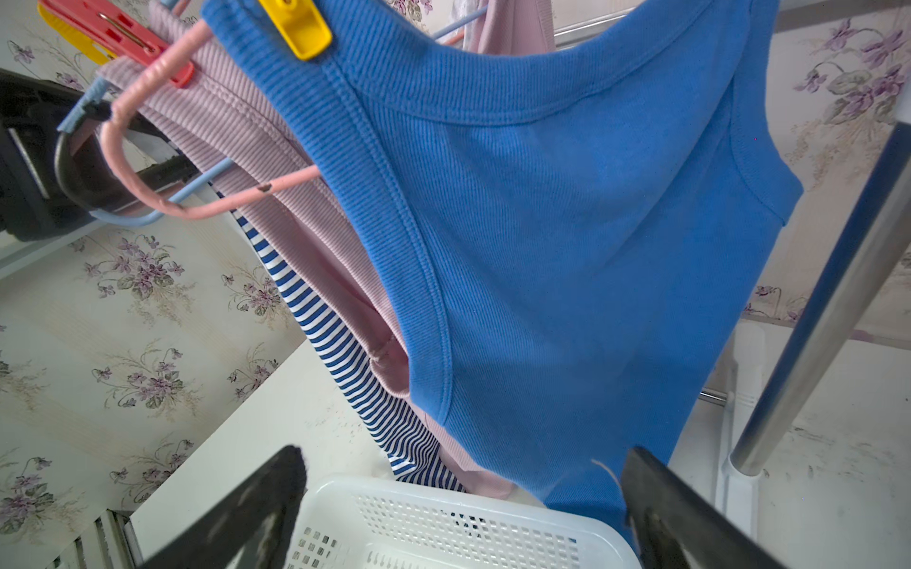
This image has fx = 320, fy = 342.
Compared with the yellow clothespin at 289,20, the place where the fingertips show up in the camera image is lower.
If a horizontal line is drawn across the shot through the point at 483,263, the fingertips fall below it.
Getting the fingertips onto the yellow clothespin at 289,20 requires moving 50mm to the left, 110mm up and 52mm forward.
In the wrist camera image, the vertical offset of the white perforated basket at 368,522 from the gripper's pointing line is 334mm down.
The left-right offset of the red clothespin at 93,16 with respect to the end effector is 142mm to the left.
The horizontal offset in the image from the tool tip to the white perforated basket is 113mm to the left.
